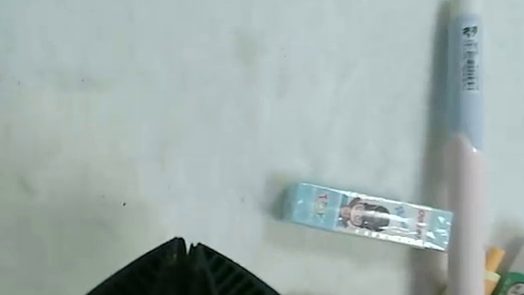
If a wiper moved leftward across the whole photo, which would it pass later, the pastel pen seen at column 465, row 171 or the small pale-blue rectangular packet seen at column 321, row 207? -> The small pale-blue rectangular packet
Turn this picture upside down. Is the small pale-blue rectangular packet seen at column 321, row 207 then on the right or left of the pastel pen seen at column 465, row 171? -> Right
